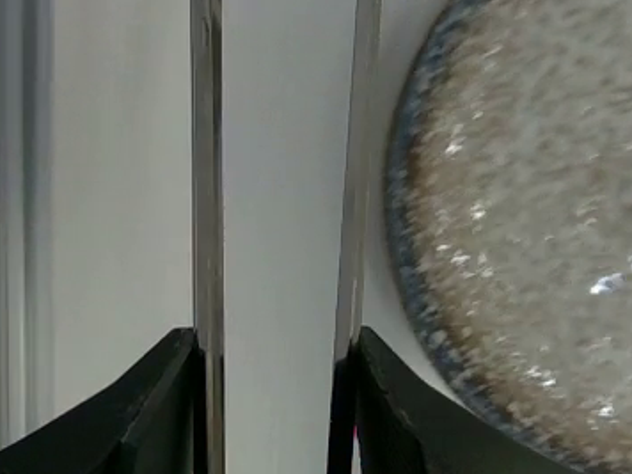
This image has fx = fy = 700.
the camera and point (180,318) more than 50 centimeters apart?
no
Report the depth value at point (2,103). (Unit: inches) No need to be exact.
14 inches
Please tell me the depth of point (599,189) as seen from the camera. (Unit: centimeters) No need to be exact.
31 centimeters
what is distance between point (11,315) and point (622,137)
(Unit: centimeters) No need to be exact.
31 centimeters
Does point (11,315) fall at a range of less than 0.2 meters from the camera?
no
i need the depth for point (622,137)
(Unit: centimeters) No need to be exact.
31 centimeters
